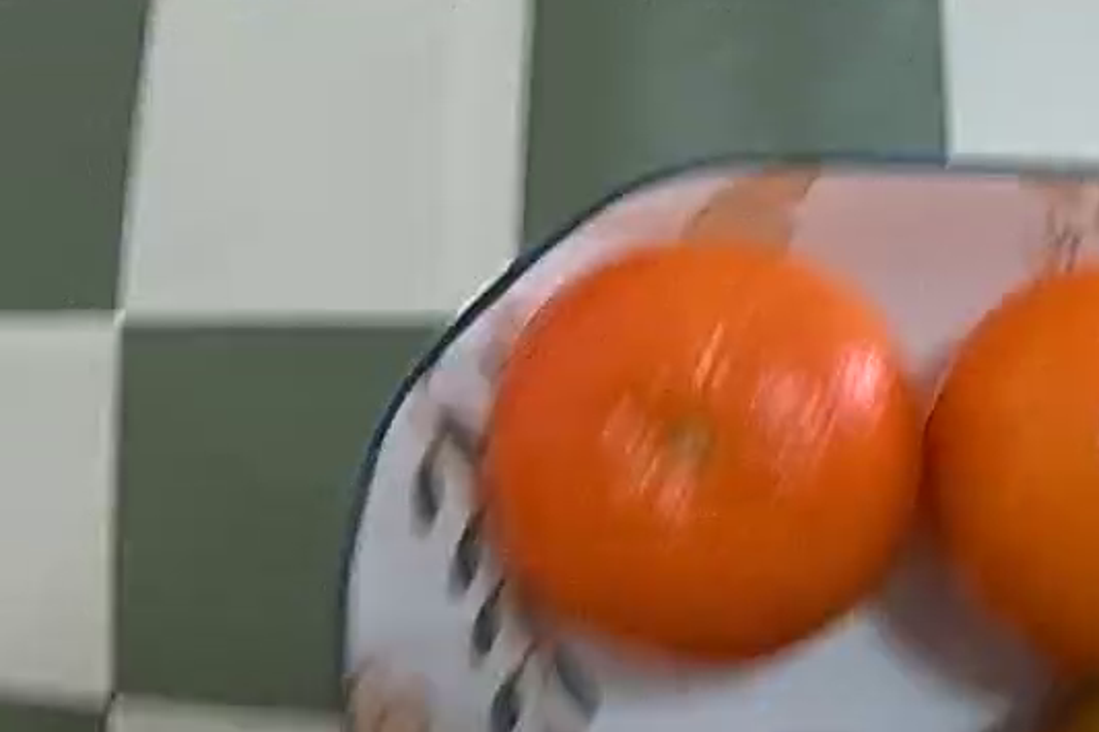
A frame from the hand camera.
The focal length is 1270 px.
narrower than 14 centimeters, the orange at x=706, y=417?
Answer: Yep.
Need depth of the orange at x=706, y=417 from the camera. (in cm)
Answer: 16.8 centimeters.
